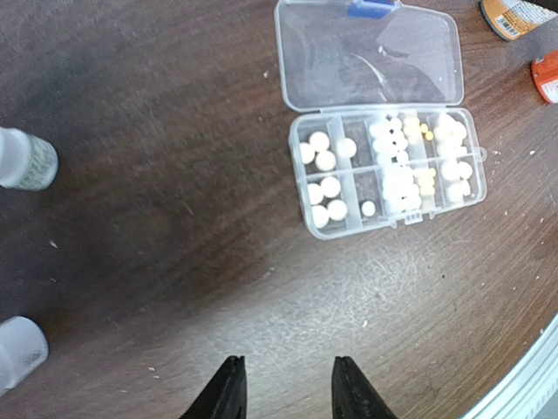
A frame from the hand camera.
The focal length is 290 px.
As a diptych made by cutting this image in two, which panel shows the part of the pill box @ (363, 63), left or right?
right

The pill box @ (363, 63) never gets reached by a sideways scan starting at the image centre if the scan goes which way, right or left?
left

